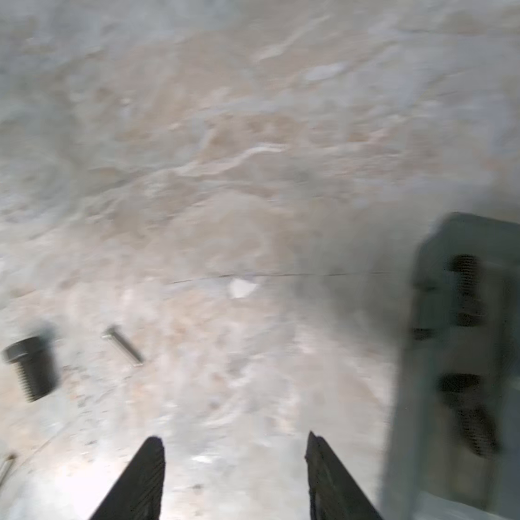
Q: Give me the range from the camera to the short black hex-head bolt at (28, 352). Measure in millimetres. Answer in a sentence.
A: Measured from the camera, the short black hex-head bolt at (28, 352) is 236 mm away.
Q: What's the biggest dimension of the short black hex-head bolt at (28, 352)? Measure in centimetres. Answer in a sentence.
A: The object referred to as the short black hex-head bolt at (28, 352) is roughly 4.2 cm long.
